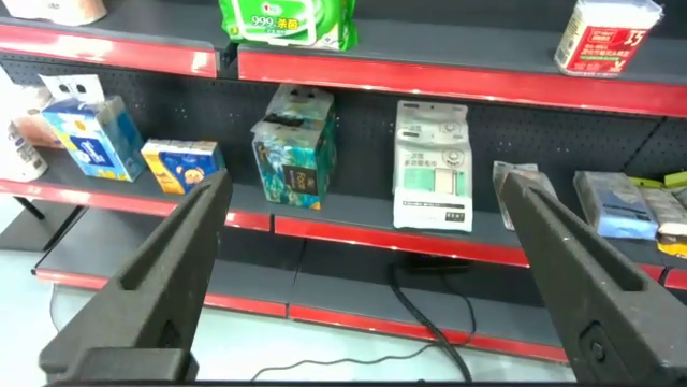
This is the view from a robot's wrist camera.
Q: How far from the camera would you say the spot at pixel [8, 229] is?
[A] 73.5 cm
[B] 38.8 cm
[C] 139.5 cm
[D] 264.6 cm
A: [C] 139.5 cm
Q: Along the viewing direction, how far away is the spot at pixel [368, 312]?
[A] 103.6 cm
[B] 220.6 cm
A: [A] 103.6 cm
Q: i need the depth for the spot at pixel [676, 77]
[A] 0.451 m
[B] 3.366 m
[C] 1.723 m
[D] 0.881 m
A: [A] 0.451 m
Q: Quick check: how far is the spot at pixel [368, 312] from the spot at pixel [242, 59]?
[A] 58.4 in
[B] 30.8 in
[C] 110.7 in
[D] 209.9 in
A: [B] 30.8 in
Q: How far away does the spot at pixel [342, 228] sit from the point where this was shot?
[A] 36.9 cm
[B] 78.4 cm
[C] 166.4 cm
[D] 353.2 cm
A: [B] 78.4 cm
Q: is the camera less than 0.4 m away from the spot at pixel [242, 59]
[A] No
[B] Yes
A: [A] No
